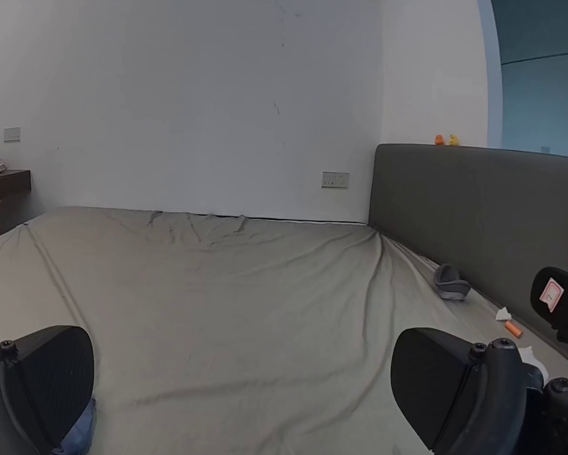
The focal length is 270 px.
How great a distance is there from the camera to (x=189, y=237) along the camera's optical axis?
1.148 metres

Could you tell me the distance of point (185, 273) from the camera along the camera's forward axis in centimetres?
84.2

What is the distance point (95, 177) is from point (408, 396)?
174.3cm

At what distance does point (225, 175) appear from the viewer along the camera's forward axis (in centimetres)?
148.5

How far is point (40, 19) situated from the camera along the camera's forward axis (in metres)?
0.893

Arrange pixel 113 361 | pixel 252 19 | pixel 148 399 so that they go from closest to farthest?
1. pixel 148 399
2. pixel 113 361
3. pixel 252 19

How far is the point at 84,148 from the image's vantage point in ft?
4.137

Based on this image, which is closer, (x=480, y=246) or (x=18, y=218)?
(x=480, y=246)

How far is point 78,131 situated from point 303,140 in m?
1.370

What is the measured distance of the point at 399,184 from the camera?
1338mm

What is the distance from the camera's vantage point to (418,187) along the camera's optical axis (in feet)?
3.888

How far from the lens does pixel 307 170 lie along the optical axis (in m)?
1.567

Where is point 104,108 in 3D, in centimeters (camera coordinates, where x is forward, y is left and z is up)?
(122.2, 102.8, 67.9)

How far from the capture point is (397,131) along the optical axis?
141.6 cm

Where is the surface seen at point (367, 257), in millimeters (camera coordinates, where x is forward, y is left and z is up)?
(1126, -355, -132)

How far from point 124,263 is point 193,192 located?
2.391ft

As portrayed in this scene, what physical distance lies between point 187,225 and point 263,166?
1.785ft

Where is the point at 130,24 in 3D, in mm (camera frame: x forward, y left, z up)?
(1096, 872, 1185)

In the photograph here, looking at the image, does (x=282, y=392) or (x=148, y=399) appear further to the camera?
(x=282, y=392)

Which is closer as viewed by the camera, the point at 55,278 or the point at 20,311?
the point at 20,311

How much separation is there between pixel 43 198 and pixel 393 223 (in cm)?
215.8

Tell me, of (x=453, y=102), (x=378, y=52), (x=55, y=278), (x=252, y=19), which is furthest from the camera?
(x=378, y=52)

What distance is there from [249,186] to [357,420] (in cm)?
131.6
